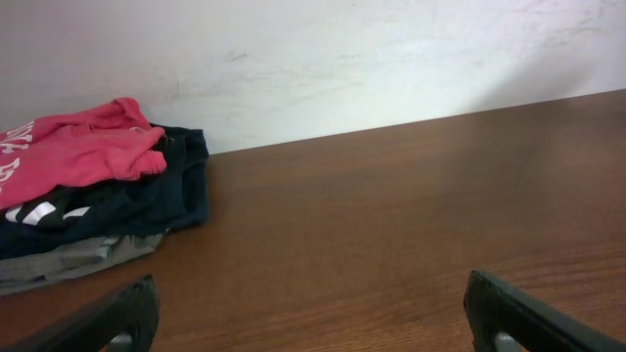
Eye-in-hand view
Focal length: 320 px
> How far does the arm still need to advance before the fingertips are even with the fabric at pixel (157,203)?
That'd be 25.2 cm.
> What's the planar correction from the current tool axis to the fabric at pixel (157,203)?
Move 18.6 cm left and 12.2 cm down.
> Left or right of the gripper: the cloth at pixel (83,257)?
Confirmed: left.
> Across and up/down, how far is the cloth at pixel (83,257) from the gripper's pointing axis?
It's 25.6 cm left and 16.2 cm down in the gripper's frame.
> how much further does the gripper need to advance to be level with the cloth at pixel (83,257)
20.3 cm in the pointing direction.
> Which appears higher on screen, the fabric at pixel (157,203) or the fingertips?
The fabric at pixel (157,203) is higher in the photo.
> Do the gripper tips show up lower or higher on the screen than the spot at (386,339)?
The gripper tips are higher in the photo.
